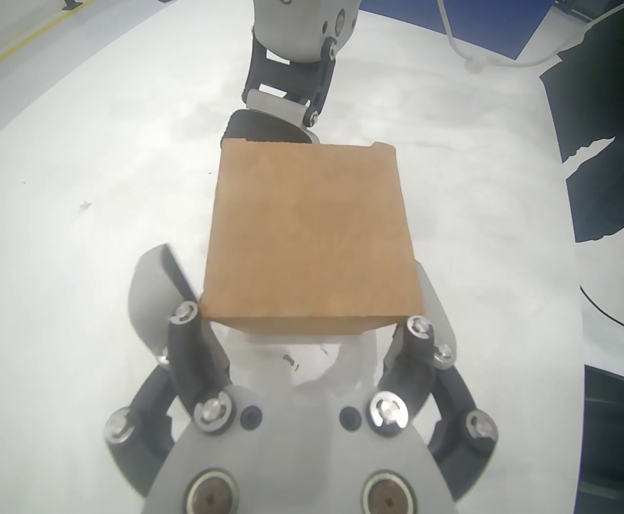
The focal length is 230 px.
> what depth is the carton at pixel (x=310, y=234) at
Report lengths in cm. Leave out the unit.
9.1
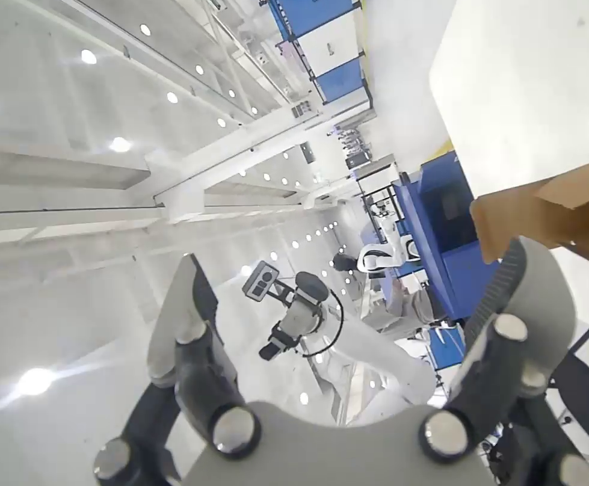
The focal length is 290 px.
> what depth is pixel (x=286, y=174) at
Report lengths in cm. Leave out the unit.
687.4
